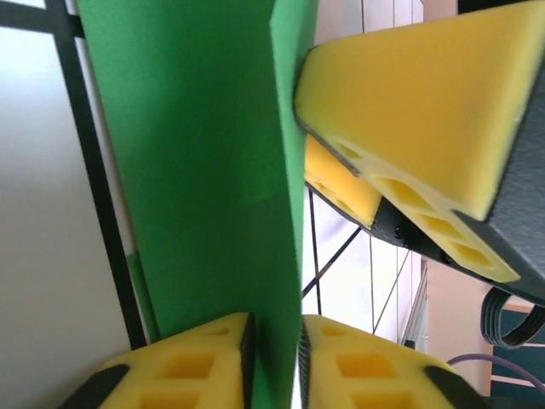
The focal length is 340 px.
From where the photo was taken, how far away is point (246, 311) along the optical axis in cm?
8.6

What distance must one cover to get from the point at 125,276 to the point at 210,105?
42 millimetres

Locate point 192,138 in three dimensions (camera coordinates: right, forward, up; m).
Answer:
(-0.017, 0.075, 0.015)

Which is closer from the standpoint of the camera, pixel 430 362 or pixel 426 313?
pixel 430 362

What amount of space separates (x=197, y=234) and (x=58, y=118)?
37mm

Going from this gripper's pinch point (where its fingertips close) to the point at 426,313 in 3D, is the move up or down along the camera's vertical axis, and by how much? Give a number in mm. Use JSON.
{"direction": "down", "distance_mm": 163}

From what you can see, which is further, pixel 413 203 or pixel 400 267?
pixel 400 267

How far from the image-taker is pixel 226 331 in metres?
0.079

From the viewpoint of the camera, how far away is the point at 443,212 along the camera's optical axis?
6.1 cm

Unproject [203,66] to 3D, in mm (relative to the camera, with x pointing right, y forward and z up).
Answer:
(-14, 71, 30)

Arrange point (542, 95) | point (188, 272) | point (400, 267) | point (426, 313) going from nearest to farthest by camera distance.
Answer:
point (542, 95)
point (188, 272)
point (400, 267)
point (426, 313)

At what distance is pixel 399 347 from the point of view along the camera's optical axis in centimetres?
7.0

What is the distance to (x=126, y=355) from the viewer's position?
0.066 m

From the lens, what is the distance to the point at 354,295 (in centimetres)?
22.4

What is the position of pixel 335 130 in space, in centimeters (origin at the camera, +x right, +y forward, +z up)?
(1.2, 6.3, 1.4)

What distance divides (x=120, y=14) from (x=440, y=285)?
673mm

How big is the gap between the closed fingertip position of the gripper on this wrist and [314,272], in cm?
7.4

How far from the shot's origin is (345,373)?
0.218ft

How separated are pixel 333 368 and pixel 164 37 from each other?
7.4 cm

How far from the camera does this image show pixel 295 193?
74mm

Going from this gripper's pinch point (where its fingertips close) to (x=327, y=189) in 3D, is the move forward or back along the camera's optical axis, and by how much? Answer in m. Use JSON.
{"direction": "forward", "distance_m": 0.027}

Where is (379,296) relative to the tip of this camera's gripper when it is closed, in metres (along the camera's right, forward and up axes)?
(0.092, 0.196, -0.043)

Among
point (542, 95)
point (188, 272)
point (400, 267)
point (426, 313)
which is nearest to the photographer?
point (542, 95)

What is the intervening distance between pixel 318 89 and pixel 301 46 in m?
0.012

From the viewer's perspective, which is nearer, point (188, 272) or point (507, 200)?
point (507, 200)

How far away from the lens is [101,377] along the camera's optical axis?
0.060 metres
